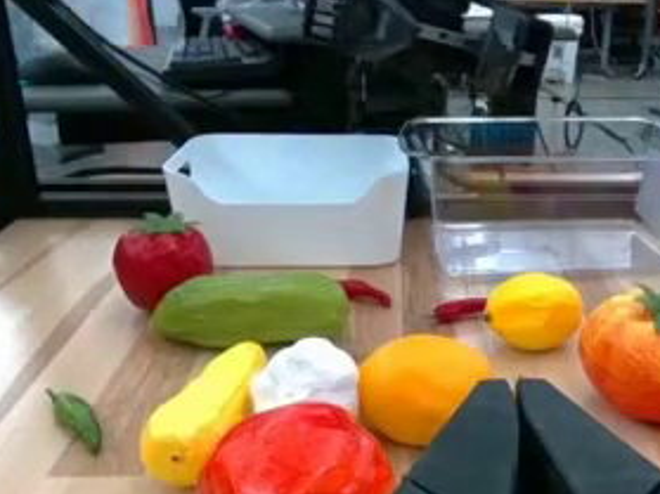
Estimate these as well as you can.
I need to know which of the spot at pixel [65, 403] and the spot at pixel [268, 261] is farther from the camera.
=> spot at pixel [268, 261]
For this photo, is the spot at pixel [223, 112] or the spot at pixel [178, 135] closer to the camera?
=> spot at pixel [178, 135]
At what distance from the camera does the spot at pixel [53, 195] appear (m)? Number only.
=> 0.795
Please give distance of the spot at pixel [609, 438] from the spot at pixel [178, 135]. Report lengths in m. Number only.
=> 0.687
What distance is the spot at pixel [10, 386] from the camera at (m)? Number only.
=> 0.475
Estimate how far the spot at pixel [65, 403] lies from the spot at pixel [53, 195] in the physical scene. Report lengths in m. Number only.
=> 0.407
What's the camera depth reading for the spot at pixel [609, 438] (m)? Number only.
=> 0.079
